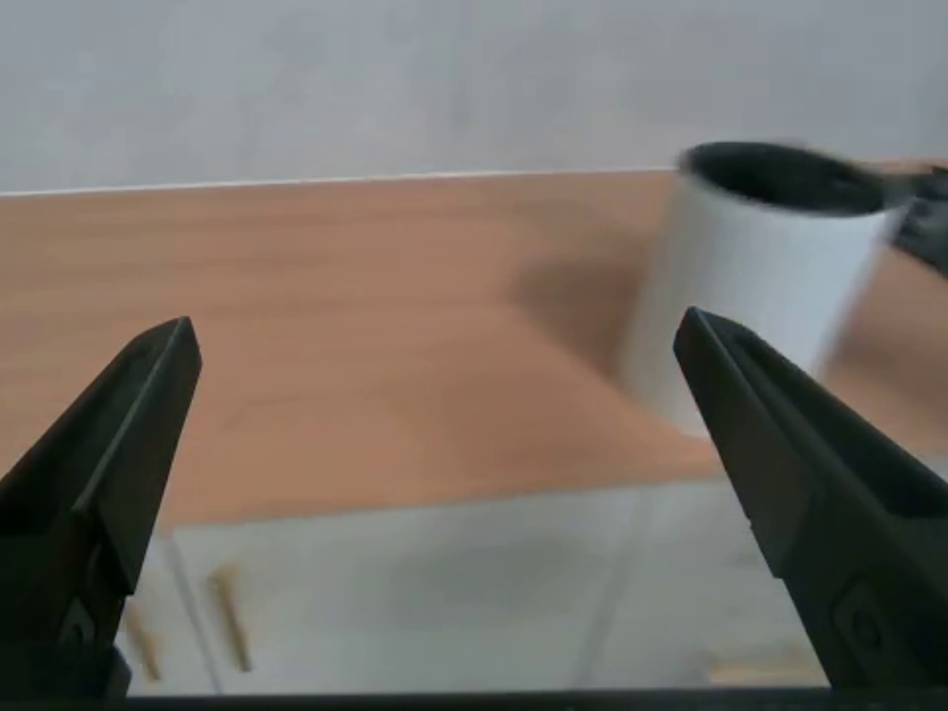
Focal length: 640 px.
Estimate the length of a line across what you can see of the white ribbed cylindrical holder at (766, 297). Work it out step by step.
Physical size ≈ 13.7 cm
Opposite edges: (651, 261), (841, 321)
Apparent size = √((841 − 651)² + (321 − 261)²) = 199 px
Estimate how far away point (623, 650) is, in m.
0.746
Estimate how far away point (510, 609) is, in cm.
62.2
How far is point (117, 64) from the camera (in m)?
0.793
